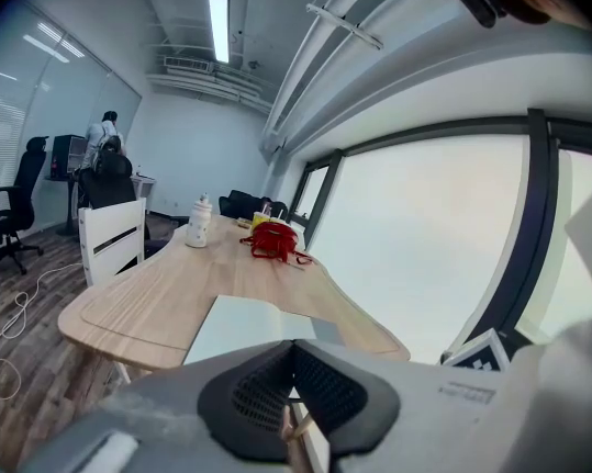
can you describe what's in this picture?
it's a wide-angle view of an office-like room with a light wooden table holding a bottle, a red item and an open book, with chairs and a person in the back left and big windows on the right.

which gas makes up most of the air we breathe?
nitrogen

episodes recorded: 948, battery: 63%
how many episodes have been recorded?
948 episodes

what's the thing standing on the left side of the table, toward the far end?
it's a white bottle.

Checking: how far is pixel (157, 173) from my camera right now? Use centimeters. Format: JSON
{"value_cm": 261}

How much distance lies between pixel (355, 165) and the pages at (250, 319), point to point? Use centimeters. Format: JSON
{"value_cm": 161}

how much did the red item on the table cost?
can't tell from the photo

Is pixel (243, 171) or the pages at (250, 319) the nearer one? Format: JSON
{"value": "pages at (250, 319)"}

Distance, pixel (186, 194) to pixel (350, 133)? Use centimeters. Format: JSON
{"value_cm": 310}

